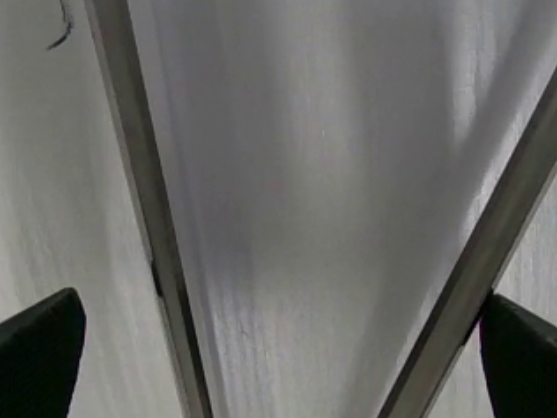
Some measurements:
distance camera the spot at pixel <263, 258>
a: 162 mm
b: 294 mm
a
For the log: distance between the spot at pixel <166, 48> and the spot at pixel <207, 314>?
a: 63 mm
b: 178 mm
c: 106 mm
a
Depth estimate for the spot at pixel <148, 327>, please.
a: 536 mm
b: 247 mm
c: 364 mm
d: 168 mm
d
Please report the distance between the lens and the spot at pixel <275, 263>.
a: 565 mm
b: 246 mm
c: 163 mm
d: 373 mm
c
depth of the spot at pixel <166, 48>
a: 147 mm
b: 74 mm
a
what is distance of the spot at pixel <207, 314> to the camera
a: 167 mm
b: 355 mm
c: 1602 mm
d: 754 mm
a
